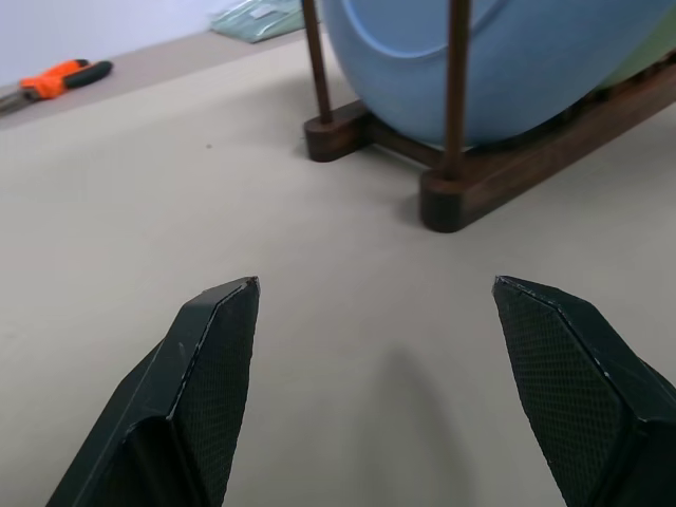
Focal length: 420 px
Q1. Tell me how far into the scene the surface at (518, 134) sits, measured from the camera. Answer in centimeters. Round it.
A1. 18 cm or so.

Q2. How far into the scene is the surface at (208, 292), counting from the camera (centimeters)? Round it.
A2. Approximately 9 cm.

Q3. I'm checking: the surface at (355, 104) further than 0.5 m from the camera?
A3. No

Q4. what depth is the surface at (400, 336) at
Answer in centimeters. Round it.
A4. 14 cm, roughly.

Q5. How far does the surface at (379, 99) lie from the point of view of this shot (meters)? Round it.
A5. Depth: 0.20 m.

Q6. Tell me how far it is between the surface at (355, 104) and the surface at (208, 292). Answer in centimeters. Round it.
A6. About 19 cm.

